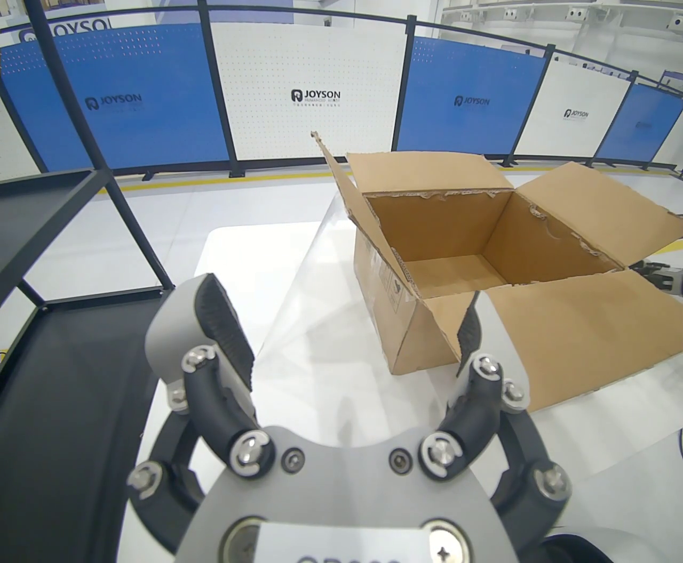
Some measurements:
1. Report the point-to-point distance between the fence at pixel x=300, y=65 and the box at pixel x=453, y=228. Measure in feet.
approx. 7.3ft
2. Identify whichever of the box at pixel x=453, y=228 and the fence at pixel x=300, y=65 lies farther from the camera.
the fence
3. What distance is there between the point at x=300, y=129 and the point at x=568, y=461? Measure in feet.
approx. 8.5ft
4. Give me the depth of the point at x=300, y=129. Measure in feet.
approx. 7.3ft
